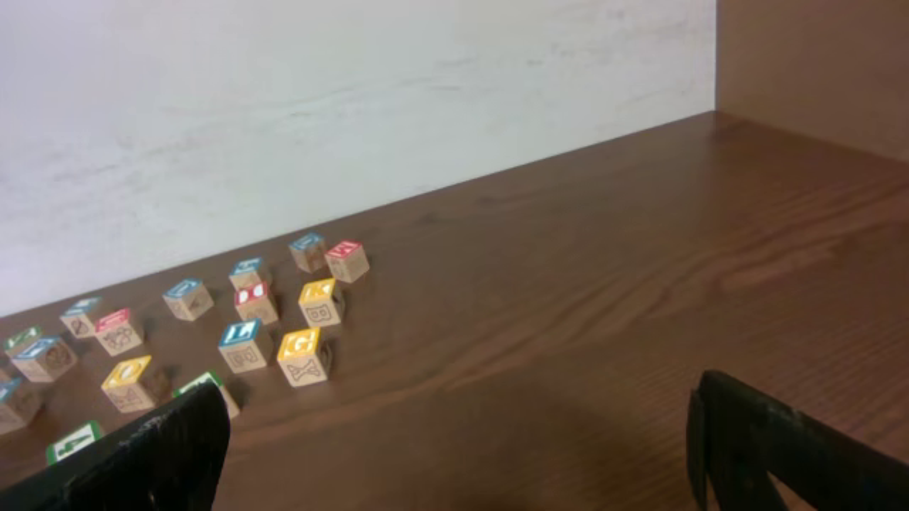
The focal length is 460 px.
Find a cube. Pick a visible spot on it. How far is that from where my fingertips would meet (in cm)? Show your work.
Where the fingertips would meet: pixel (449, 422), depth ~ 9.5 cm
Cube: pixel (188, 298), depth ~ 46.2 cm
Ahead = object depth - fingertip depth = 46.2 - 9.5 = 36.7 cm
Right of the fingertips ~ -26.4 cm
Down from the fingertips ~ 1.1 cm
Straight-line distance = sqrt(ahead**2 + right**2 + down**2) = sqrt(36.7**2 + (-26.4)**2 + 1.1**2) = 45.2 cm
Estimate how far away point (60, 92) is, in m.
0.48
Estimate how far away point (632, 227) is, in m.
0.45
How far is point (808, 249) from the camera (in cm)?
37.4
